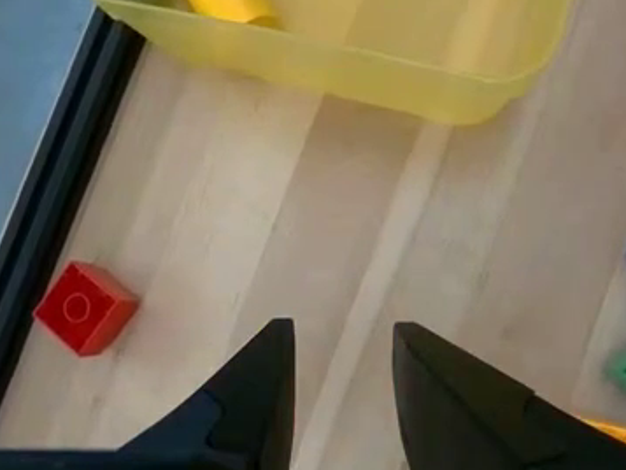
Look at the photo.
I'm trying to figure out if pixel (286, 123) or pixel (0, 97) is closer to the camera. Which? Tell me briefly. Going with pixel (286, 123).
How far into the scene is pixel (558, 146), counting from the camera (cm)? Tell me briefly. I'd say 24.8 cm.
Estimate depth: pixel (78, 135). Measure in cm. Tell me briefly. Somewhere near 27.0 cm.
Hey, which is nearer the camera, pixel (118, 34) or pixel (514, 306)? Tell me briefly. The nearer one is pixel (514, 306).
How far away does pixel (176, 337) sit from the point where this was shot (cm)? Tell me briefly. Around 26.2 cm.
Say how far pixel (176, 337) is from pixel (118, 34). Measure in cm. Tell me briefly. Roughly 15.3 cm in a straight line.
